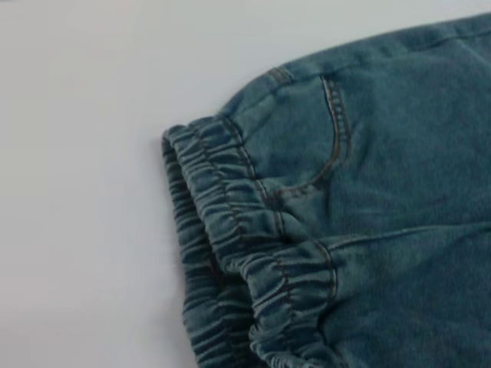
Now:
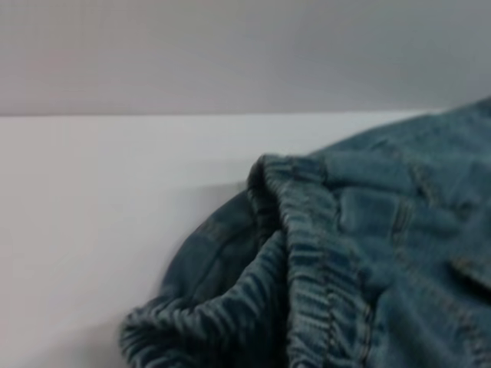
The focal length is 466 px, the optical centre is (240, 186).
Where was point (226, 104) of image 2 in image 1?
out of view
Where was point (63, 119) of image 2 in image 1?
out of view
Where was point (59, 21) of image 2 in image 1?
out of view
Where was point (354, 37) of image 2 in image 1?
out of view
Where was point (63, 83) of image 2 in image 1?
out of view
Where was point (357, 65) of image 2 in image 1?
out of view
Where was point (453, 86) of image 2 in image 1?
out of view
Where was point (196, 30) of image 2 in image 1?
out of view
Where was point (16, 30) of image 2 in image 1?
out of view
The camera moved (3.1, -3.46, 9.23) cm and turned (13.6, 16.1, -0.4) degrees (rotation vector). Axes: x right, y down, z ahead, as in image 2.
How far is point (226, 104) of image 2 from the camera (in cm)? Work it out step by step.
In image 1: out of view, so can't triangulate
Depth by eye ≈ 37.4 cm
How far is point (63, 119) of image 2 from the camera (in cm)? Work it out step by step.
In image 1: out of view, so can't triangulate
Depth by eye ≈ 33.1 cm
